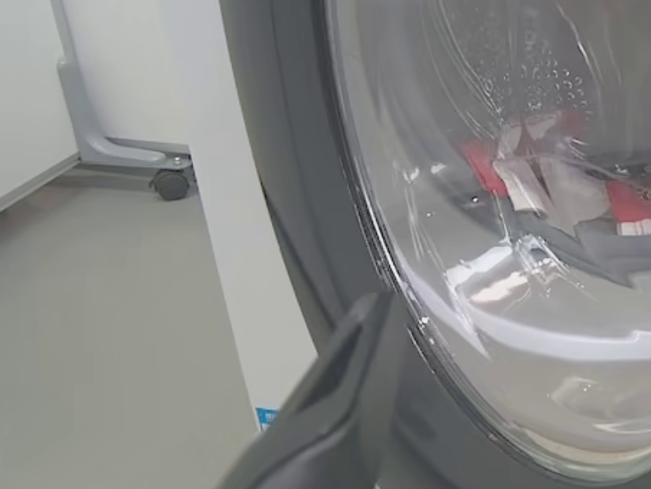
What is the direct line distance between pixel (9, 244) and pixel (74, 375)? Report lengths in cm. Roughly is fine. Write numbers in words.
forty centimetres

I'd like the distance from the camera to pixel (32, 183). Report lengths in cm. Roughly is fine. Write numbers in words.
one hundred thirty-one centimetres

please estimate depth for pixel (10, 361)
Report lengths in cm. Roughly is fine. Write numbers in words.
ninety-nine centimetres

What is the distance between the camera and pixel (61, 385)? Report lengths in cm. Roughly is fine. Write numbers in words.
ninety-three centimetres

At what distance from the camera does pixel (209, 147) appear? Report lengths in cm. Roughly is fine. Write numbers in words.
fifty-three centimetres

